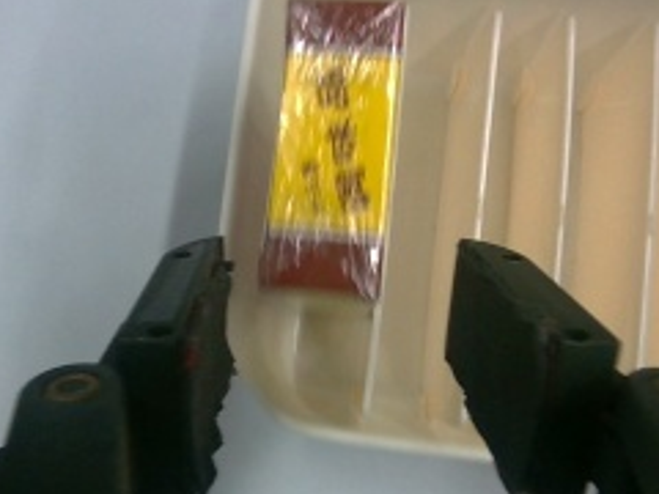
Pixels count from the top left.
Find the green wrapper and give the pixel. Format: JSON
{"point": null}
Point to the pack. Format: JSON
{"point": [333, 146]}
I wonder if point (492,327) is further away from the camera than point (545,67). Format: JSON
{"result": false}
